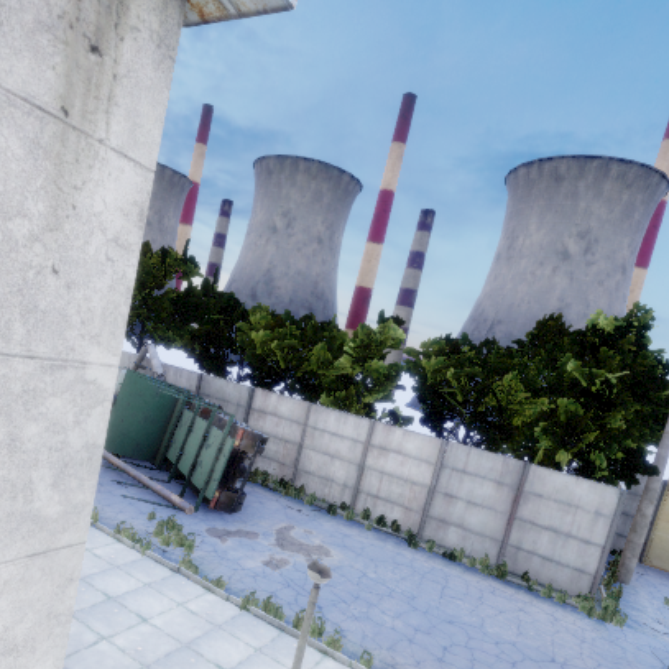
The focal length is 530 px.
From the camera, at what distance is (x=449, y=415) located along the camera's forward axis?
24091 mm

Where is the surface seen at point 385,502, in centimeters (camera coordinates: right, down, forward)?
(188, 643, 1961)

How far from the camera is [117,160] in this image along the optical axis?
3.45 m

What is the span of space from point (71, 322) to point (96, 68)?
1.52m

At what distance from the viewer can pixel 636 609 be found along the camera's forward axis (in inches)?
679

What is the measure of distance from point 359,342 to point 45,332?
1964cm

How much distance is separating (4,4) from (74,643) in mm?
9040

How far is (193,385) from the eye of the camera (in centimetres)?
2387

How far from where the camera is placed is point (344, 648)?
10.1m

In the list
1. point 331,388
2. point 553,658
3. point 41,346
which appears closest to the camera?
point 41,346

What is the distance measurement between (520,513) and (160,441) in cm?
1347

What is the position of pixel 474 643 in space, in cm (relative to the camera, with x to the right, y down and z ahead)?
(323, 722, 1182)

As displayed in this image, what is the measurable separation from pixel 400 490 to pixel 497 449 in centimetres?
711

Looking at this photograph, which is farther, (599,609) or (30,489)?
(599,609)

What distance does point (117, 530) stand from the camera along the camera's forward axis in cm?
1228

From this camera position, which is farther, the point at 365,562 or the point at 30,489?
the point at 365,562

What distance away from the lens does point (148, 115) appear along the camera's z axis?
364 centimetres

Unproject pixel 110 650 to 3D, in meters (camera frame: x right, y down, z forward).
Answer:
(-3.82, 5.42, 7.95)

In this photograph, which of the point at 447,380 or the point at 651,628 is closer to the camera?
the point at 651,628

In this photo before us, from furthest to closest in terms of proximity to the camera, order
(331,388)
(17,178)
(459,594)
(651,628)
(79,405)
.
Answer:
(331,388) > (651,628) > (459,594) > (79,405) > (17,178)

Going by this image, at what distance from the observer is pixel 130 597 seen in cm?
976

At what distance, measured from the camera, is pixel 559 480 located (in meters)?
17.5

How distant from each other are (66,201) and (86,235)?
237mm
